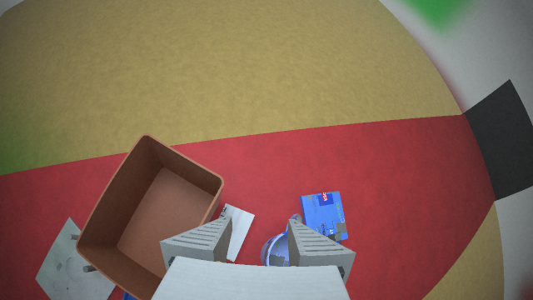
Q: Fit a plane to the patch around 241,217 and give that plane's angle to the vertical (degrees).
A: 72 degrees
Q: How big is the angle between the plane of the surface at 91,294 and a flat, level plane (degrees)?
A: 0 degrees
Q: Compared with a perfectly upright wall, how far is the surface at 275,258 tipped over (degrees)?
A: 90 degrees
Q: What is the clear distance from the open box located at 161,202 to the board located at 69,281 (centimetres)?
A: 2.5cm
